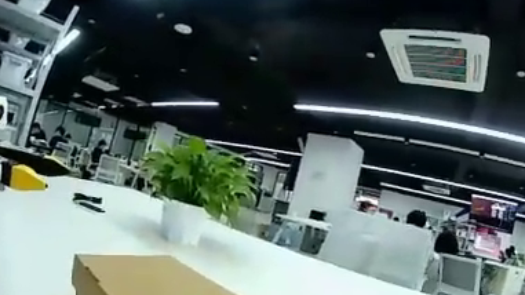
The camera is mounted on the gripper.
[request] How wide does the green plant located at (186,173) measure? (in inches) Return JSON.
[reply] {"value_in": 6.9}
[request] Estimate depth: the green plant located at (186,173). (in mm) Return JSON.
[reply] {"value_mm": 812}
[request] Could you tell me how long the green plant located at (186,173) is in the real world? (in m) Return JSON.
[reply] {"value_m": 0.372}
